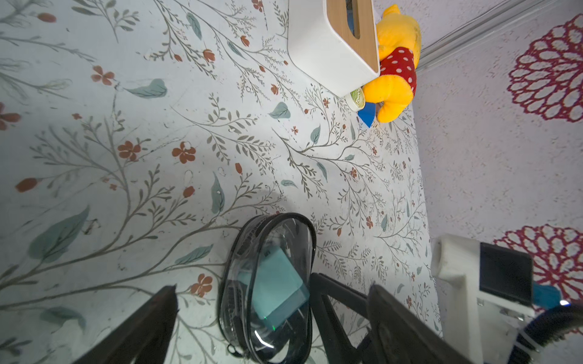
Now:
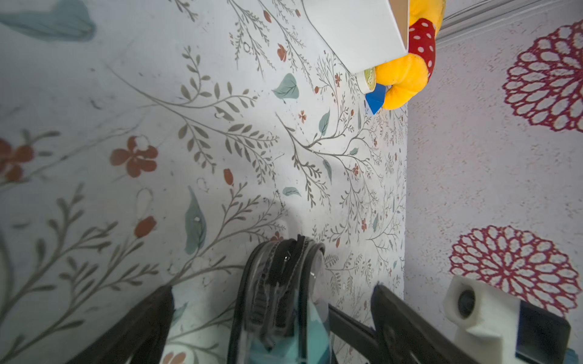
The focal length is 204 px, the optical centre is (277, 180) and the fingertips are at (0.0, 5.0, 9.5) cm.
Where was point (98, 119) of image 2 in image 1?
[167, 132]
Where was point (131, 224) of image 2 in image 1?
[181, 189]
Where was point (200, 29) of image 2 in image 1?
[218, 83]
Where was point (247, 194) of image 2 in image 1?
[252, 181]
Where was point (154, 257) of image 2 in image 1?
[193, 210]
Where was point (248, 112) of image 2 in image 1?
[251, 128]
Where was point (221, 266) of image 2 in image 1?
[235, 226]
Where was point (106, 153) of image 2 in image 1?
[170, 150]
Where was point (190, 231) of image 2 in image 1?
[214, 199]
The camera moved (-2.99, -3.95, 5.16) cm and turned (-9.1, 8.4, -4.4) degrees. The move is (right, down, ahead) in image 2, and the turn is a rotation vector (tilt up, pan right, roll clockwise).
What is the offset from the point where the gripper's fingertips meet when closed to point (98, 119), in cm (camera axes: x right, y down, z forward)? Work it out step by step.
Same point in image 1: (167, 132)
Lens distortion: small, but non-square pixels can throw off triangulation
Depth: about 7.8 cm
Right of the camera = (x - centre x) * depth / focal length = (98 - 277) * 7.8 / 204 = -6.8 cm
Down from the camera = (y - centre y) * depth / focal length = (119 - 180) * 7.8 / 204 = -2.3 cm
From the fingertips = (right, down, depth) - fingertips = (-6.8, -2.3, 7.8) - (0.0, 5.0, 9.5) = (-6.8, -7.3, -1.7) cm
Between the fingers? no
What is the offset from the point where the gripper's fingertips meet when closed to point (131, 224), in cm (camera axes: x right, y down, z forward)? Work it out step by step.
Same point in image 1: (181, 189)
Lens distortion: small
With the camera's turn undone = (181, 189) rotated by (9.1, -8.4, 4.4) degrees = (141, 146)
Shift in y = 146 - 224 = -78 px
Pixels from centre = 146 - 180 = -34 px
Depth = (focal length * move down - pixels from centre * move ahead) / shift = (204 * (-3.95) - (-34) * 5.16) / (-78) = (-805.8 - (-175.44)) / (-78) = -630.36 / (-78) = 8.1 cm
Right of the camera = (x - centre x) * depth / focal length = (131 - 277) * 8.1 / 204 = -5.8 cm
Down from the camera = (y - centre y) * depth / focal length = (224 - 180) * 8.1 / 204 = 1.7 cm
From the fingertips = (right, down, depth) - fingertips = (-5.8, 1.7, 8.1) - (0.0, 5.0, 9.5) = (-5.8, -3.3, -1.4) cm
Between the fingers? no
